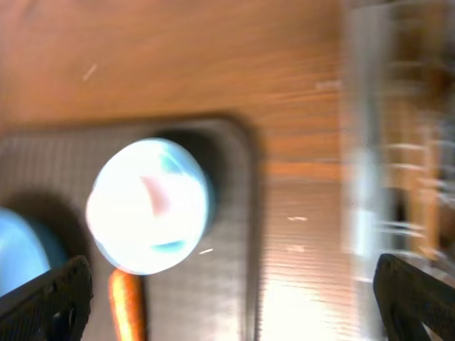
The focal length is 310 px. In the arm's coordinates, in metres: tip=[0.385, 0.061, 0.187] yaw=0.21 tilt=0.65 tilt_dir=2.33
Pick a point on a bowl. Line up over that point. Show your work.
Bowl: pixel (6, 250)
Going straight down, the gripper lands at: (306, 231)
Error right in the image: about -0.385 m
Error up in the image: about -0.040 m
Image right, in the arm's axes = (cos(yaw), sin(yaw)) = (cos(0.21), sin(0.21)) = (0.978, 0.208)
Image up, in the arm's axes = (-sin(yaw), cos(yaw)) = (-0.208, 0.978)
Move = error right * image right + error up * image up = -0.385 * (0.978, 0.208) + (-0.040) * (-0.208, 0.978) = (-0.368, -0.119) m
Target = tip + move = (0.385, 0.061) + (-0.368, -0.119) = (0.017, -0.058) m
Distance to move = sqrt((-0.368)^2 + (-0.119)^2) = 0.387 m
Lined up before moving (within 0.02 m)? 0.387 >= 0.02, so no
